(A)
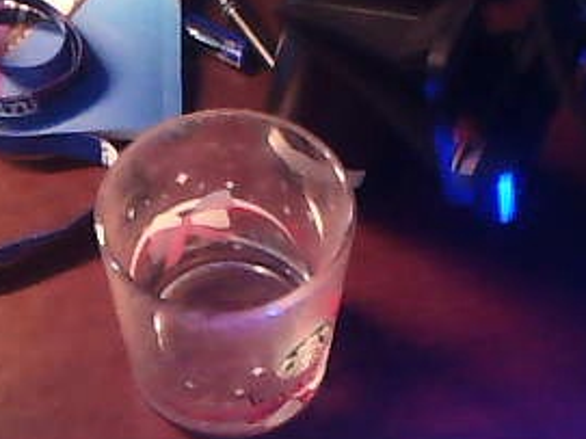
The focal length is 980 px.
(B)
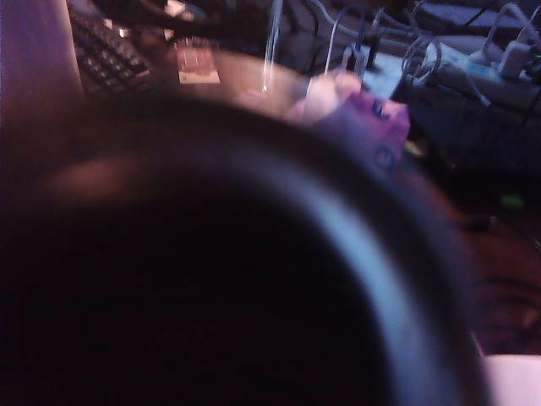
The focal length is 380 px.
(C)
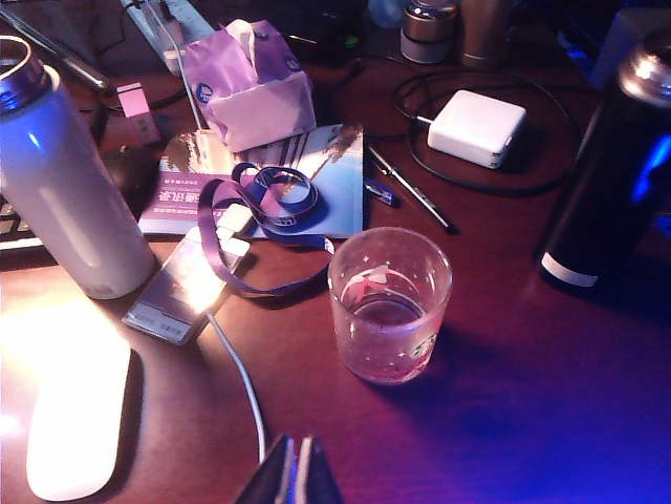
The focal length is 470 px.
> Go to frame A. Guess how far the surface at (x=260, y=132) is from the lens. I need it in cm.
32.0 centimeters
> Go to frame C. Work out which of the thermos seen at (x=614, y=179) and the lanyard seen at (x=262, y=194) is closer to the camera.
the thermos
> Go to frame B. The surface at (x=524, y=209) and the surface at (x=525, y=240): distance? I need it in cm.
4.9 centimeters
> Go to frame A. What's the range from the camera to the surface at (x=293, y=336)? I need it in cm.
30.0 centimeters
